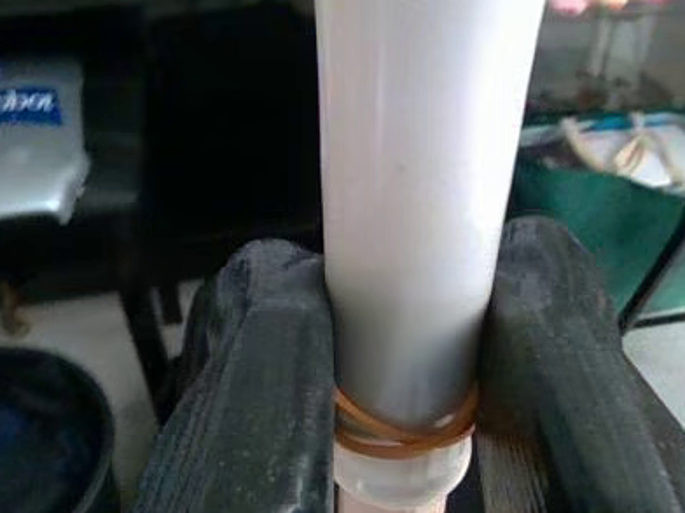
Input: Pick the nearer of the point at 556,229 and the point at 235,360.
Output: The point at 235,360
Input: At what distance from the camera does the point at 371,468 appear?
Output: 98 mm
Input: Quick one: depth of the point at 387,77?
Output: 65 mm
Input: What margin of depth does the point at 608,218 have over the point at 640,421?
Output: 947 mm
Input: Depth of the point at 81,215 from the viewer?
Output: 678 mm
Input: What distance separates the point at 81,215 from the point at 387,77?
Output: 664 mm
